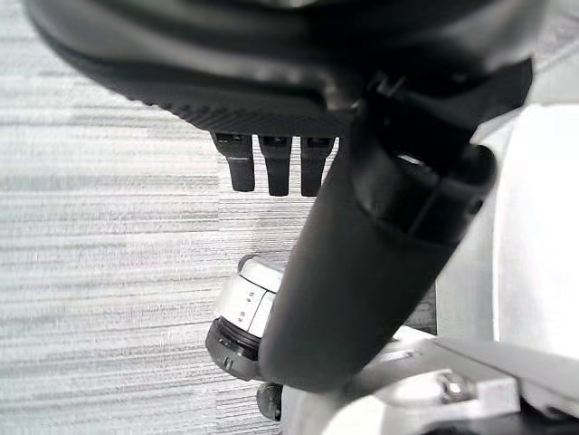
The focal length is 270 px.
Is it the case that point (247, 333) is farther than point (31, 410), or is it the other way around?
point (31, 410)

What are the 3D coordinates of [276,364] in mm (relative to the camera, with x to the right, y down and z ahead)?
(-10, 51, 102)

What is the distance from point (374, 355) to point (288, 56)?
8.6cm

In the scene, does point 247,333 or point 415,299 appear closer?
point 415,299

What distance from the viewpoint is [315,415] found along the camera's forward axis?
0.413 ft

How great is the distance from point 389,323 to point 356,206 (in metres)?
0.04

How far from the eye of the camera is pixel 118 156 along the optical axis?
604 mm

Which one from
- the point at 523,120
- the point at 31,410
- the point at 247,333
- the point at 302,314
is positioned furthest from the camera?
the point at 31,410

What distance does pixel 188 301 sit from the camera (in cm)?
61.1

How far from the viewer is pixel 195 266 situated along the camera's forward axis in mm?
618

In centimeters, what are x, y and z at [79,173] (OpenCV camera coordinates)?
(-48.0, -11.7, 58.9)

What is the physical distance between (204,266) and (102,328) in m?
0.24

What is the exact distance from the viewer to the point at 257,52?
0.05m

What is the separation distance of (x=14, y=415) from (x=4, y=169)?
50.7 cm

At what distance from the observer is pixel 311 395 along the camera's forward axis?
0.13m

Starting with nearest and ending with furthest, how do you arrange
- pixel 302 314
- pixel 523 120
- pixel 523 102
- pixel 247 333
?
1. pixel 523 102
2. pixel 302 314
3. pixel 247 333
4. pixel 523 120

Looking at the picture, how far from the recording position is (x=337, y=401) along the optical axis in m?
0.12

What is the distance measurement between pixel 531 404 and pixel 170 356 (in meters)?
0.65

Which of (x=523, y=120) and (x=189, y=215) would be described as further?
(x=189, y=215)

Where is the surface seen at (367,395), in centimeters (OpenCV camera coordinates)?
(2.9, 7.4, 12.2)

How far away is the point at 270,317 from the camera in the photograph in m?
0.10

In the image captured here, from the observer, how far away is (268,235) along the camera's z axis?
2.134 feet

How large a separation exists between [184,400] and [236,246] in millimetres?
348
